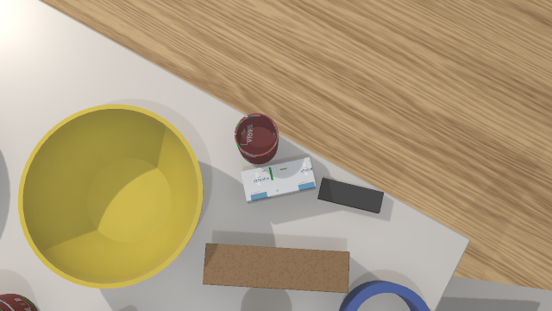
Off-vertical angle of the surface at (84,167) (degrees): 42
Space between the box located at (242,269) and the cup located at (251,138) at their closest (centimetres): 9.4
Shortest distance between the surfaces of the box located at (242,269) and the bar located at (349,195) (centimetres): 5.1
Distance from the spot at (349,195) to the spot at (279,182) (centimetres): 8.4
